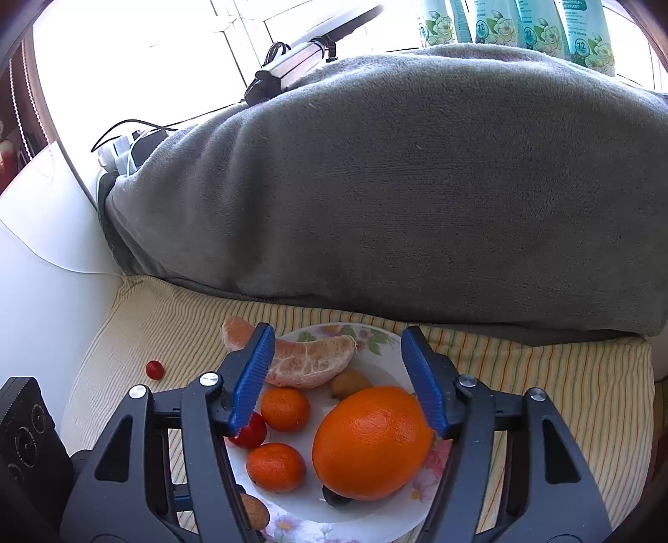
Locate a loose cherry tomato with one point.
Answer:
(154, 369)

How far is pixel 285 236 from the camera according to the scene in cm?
18.9

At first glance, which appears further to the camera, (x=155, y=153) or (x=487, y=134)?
(x=155, y=153)

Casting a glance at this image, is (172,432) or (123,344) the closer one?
(172,432)

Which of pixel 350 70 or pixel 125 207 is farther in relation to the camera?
pixel 125 207

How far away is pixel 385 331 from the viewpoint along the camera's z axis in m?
0.182

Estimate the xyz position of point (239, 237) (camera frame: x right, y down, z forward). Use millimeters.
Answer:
(-79, -21, 199)

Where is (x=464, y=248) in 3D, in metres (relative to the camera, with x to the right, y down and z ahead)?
(0.075, -0.009, 0.138)

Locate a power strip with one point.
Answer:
[121, 154]

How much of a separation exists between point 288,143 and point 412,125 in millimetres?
68

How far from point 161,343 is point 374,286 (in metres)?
0.304

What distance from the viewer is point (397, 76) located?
91 millimetres

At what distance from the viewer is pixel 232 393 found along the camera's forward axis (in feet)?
0.224

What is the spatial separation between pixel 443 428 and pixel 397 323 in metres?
0.141

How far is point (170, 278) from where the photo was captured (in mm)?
383

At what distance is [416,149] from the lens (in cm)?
11.0

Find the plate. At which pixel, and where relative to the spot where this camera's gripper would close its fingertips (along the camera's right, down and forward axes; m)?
(375, 346), offset (0.029, 0.025, 0.054)

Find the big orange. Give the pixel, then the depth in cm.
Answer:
(371, 442), 10.3 cm

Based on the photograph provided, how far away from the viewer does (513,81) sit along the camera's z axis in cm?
6.8

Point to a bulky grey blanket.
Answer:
(397, 188)

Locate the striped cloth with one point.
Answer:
[590,400]

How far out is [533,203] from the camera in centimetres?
9.9

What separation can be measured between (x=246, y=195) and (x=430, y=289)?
0.144 metres
